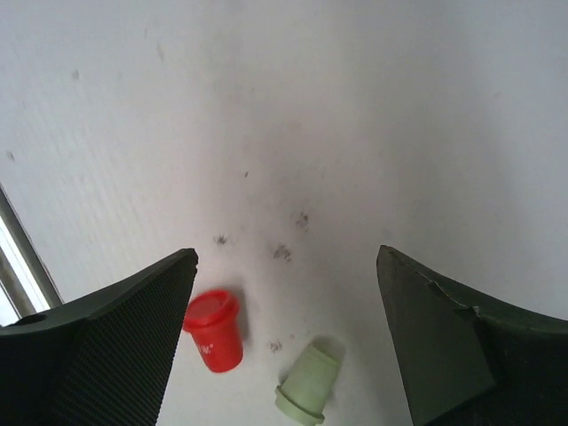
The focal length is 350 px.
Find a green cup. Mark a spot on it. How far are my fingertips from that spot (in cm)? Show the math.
Where the fingertips would meet: at (273, 257), depth: about 14.9 cm
Green cup: at (303, 395), depth: about 21.6 cm
Ahead = object depth - fingertip depth = 21.6 - 14.9 = 6.7 cm
Right of the fingertips: about 1.6 cm
Down from the fingertips: about 9.4 cm
Distance = sqrt(ahead^2 + right^2 + down^2) = sqrt(6.7^2 + 1.6^2 + 9.4^2) = 11.7 cm
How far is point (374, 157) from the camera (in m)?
0.240
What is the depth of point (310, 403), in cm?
21.5
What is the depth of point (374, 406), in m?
0.257
